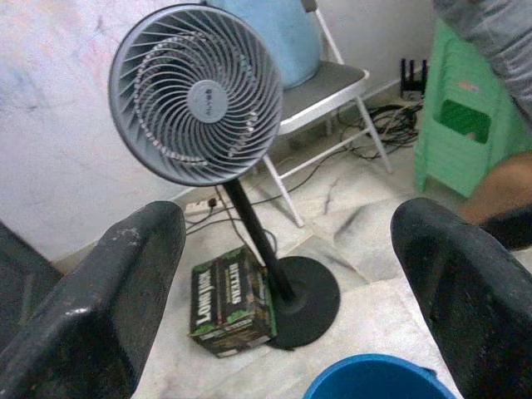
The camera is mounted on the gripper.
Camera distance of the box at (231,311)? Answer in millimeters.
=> Estimated at 842 mm.
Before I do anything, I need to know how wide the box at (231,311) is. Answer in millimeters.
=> The box at (231,311): about 218 mm.
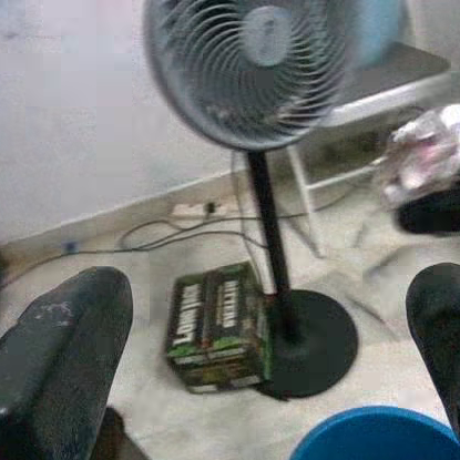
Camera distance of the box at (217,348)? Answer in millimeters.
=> Estimated at 864 mm.
